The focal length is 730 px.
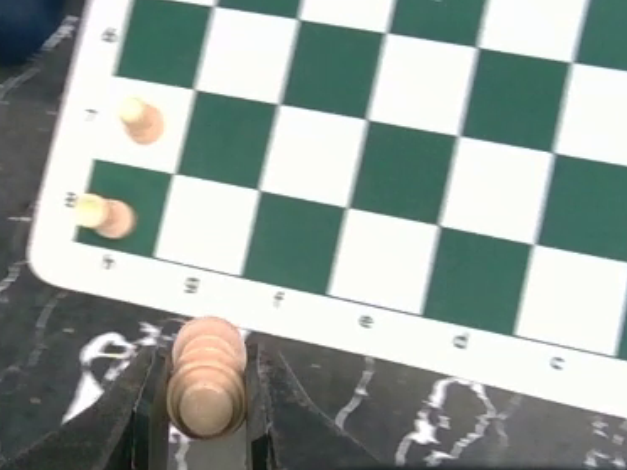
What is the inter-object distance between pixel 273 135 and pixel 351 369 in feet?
0.332

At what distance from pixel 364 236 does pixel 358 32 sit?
0.278 feet

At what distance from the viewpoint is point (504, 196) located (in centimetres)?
29.7

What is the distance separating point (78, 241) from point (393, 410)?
14.9 cm

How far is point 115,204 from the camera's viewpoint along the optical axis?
29.8cm

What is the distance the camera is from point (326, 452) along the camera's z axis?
89 millimetres

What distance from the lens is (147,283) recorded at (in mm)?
303

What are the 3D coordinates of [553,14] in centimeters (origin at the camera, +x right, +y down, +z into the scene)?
(9.4, -8.7, 30.4)

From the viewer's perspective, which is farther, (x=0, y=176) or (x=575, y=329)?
(x=0, y=176)

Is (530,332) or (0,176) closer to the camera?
(530,332)

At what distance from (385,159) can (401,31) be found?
5.3 centimetres

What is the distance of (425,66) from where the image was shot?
30.5cm

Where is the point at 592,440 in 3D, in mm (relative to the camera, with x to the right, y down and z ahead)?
(105, 79, 284)

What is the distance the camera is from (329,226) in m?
0.300

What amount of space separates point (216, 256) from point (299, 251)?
34 mm

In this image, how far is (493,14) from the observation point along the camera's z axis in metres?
0.306

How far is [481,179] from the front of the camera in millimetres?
298

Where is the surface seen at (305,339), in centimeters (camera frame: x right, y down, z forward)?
(-0.4, 4.3, 29.6)

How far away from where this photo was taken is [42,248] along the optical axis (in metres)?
0.308

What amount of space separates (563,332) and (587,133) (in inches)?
3.07
